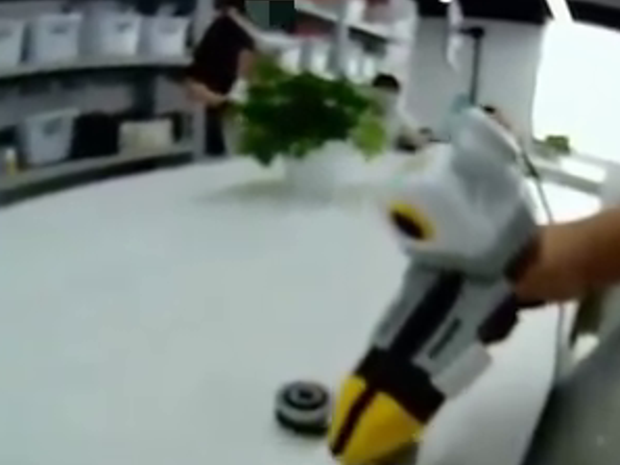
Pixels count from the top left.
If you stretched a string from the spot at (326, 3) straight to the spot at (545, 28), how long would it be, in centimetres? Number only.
270.0
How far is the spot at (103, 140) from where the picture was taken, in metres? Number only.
2.338
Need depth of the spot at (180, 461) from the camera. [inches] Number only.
9.4
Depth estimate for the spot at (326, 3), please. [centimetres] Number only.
342.9
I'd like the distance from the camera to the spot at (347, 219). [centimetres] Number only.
80.3
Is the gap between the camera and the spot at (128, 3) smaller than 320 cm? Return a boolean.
true
